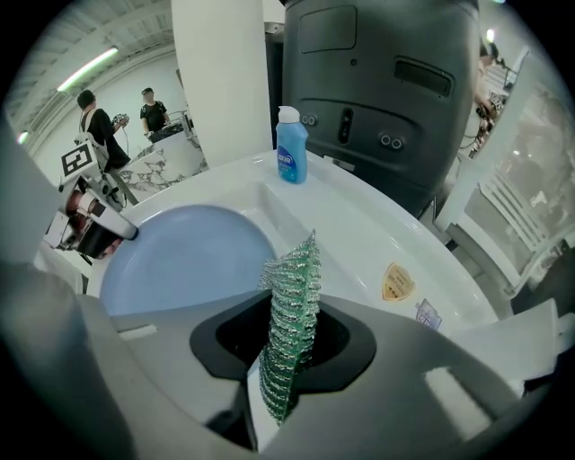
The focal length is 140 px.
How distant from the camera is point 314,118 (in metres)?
0.317

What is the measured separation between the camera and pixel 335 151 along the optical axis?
33.9 centimetres

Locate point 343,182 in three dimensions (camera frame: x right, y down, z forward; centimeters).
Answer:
(8.3, -6.4, 19.1)

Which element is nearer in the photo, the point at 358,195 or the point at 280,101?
the point at 358,195

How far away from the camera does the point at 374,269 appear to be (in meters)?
0.128

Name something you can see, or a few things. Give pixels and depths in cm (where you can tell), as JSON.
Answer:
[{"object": "plate", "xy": [184, 257]}, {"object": "dark machine", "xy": [377, 80]}, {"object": "bottle", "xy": [290, 145], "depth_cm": 17.6}, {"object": "scrubber", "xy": [290, 324], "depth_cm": 6.9}]

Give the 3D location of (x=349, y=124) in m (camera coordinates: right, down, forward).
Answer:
(0.148, -0.246, 0.270)

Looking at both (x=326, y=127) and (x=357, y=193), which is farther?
(x=326, y=127)

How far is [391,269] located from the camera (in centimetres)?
12.4

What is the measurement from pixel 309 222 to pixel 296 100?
15.38 inches

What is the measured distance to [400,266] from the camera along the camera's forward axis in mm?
122

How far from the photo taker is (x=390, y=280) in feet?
0.386

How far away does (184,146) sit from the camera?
494 mm

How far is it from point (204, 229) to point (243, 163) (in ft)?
0.486

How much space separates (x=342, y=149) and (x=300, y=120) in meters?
0.160

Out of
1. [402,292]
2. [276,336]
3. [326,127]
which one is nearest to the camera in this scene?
[276,336]

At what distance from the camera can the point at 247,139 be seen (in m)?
0.394

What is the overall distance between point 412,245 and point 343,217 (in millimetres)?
93
